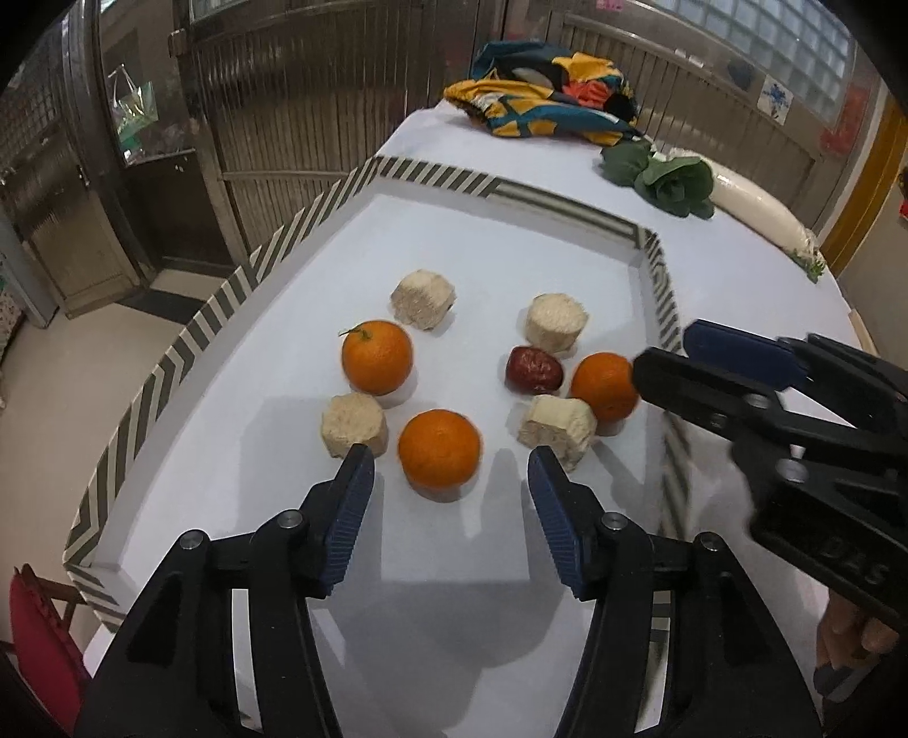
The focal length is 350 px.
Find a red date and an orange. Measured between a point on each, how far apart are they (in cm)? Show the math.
Red date: at (534, 370), depth ≈ 15.5 cm
Orange: at (440, 452), depth ≈ 11.9 cm
Difference in the image plane ≈ 5.0 cm
Depth difference = 15.5 − 11.9 = 3.6 cm
Distance = √(difference in the image plane² + depth difference²) = √(5.0² + 3.6²) = 6.2 cm
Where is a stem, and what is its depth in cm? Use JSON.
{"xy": [364, 332], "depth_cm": 13.8}
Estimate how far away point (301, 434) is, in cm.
14.4
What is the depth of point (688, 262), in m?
0.26
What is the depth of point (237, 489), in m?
0.13
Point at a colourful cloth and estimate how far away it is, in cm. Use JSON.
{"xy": [545, 105], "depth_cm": 34.1}
